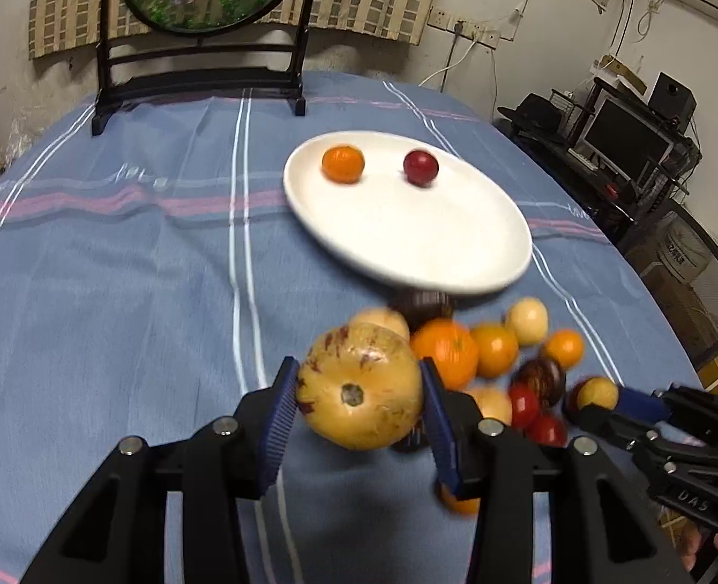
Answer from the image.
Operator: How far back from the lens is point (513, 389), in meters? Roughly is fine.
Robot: around 0.19 m
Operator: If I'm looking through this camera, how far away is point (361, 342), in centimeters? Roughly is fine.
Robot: around 11 cm
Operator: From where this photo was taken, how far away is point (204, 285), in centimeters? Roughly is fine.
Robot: around 21 cm
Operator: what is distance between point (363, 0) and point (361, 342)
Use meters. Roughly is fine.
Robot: around 1.09 m
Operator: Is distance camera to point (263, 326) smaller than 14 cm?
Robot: no
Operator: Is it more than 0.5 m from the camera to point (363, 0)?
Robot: yes
